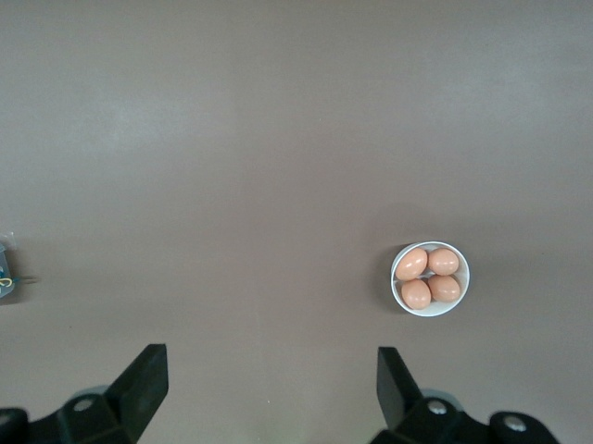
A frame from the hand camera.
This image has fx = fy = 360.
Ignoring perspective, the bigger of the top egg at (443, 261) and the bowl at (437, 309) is the bowl.
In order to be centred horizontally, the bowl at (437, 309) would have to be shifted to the left.
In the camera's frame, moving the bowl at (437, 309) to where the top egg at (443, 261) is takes 0 inches right, 3 inches up and 1 inch back.
